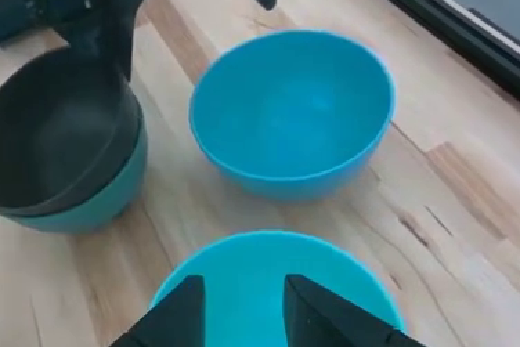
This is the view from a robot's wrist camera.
What is the vertical displacement of the blue bowl at (292,102) from the gripper axis in the gripper's own frame? In inches, please. Return JSON. Use signs: + is down. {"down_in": -0.3}
How far are you from the teal bowl at (86,217)? Measure from the fingertips. In inches, please. Return JSON. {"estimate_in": 9.7}
Determine the left-right offset of the top black bowl at (56,133) from the fingertips. In inches, please. Return JSON. Positive means right. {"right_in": -5.5}
